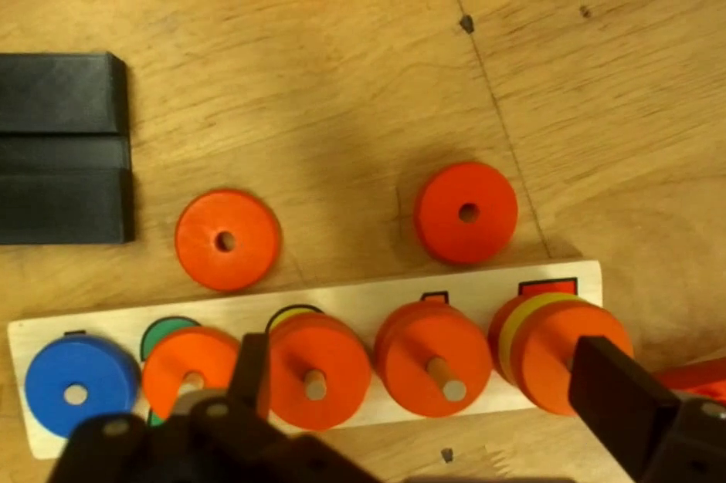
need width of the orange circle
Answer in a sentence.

For the orange circle, the width is 1.6 in.

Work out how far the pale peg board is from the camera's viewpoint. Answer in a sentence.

The estimated depth of the pale peg board from the camera is 8.1 in.

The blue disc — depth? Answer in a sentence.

In this image, the depth of the blue disc is roughly 7.7 in.

